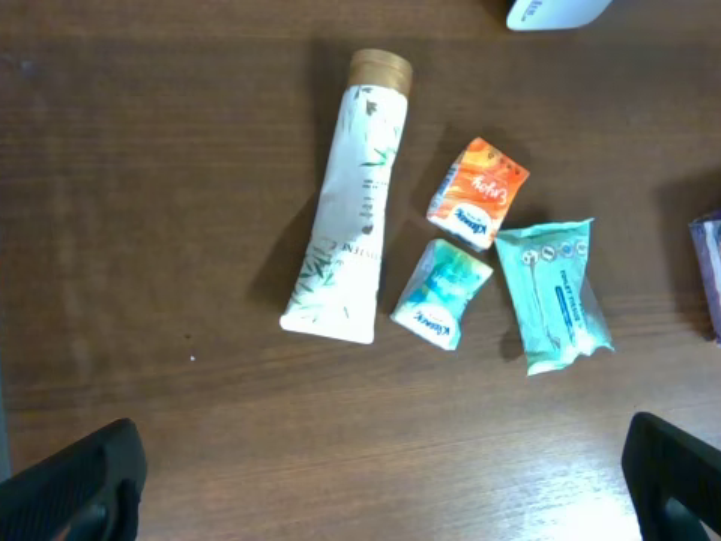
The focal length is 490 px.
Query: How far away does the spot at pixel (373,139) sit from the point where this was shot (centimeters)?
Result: Roughly 34.7 cm.
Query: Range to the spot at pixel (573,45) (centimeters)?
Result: It's about 43.0 cm away.
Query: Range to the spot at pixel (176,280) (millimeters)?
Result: Looks like 366 mm.
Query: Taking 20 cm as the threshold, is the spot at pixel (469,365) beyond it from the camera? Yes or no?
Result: yes
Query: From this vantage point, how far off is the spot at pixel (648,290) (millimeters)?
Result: 429 mm from the camera.
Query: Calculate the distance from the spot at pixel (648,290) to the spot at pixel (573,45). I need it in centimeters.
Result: Best guess: 23.3 cm.
